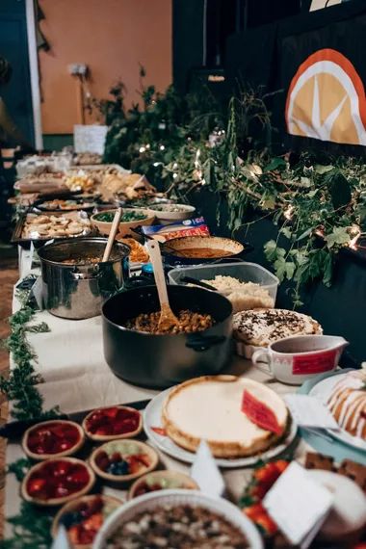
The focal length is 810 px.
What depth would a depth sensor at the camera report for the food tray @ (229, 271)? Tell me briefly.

The camera is 215 cm from the food tray @ (229, 271).

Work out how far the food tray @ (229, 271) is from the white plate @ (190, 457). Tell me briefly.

Somewhere around 81 cm.

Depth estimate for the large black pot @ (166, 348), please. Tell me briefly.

Somewhere near 157 cm.

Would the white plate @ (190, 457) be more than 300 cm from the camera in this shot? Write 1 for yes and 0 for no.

0

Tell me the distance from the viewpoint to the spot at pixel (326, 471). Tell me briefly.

It's 133 cm away.

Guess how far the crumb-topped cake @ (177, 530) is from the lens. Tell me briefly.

Roughly 122 cm from the viewpoint.

